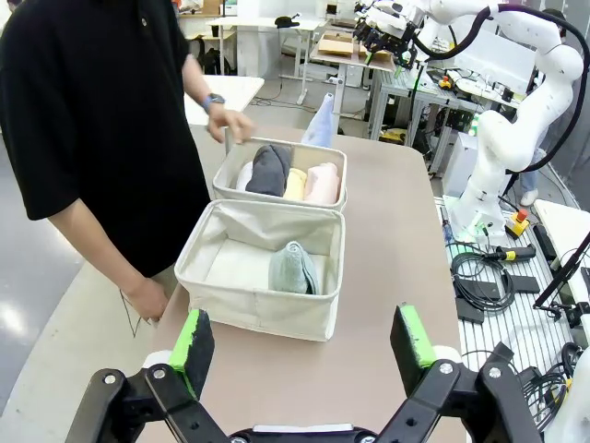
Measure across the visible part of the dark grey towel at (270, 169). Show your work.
Physical span ≈ 8.2 cm
Endpoints: (254, 167), (288, 173)
Span in pixels = sqrt((288 - 254)^2 + (173 - 167)^2) = 35 px
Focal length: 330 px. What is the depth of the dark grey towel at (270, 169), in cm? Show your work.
Depth = focal length * physical span / span in pixels = 330 * 8.2 / 35 = 77.3 cm
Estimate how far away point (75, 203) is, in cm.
50.3
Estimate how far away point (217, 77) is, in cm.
160.8
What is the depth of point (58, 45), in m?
0.38
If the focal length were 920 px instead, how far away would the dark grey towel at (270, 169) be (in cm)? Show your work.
Depth = focal length * physical span / span in pixels = 920 * 8.2 / 35 = 215.5 cm
